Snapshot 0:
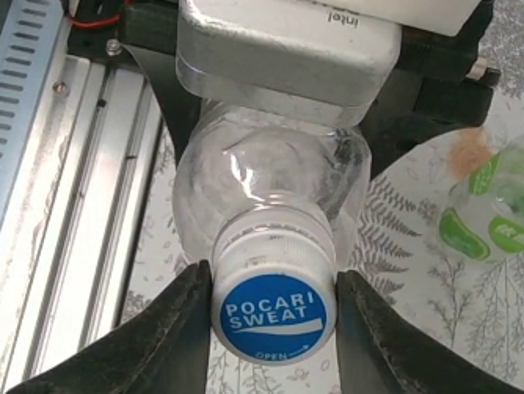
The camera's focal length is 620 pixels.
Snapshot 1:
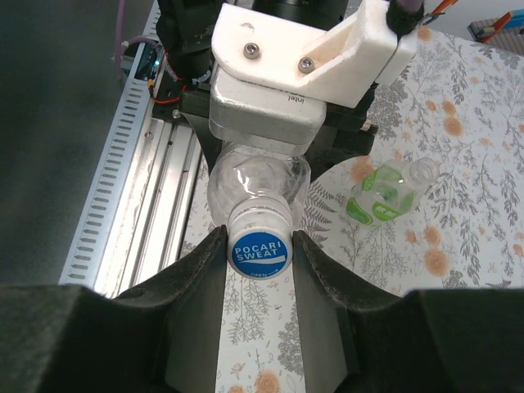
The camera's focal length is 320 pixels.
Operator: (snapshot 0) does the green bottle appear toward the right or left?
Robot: Right
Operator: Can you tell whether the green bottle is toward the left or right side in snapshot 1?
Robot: Right
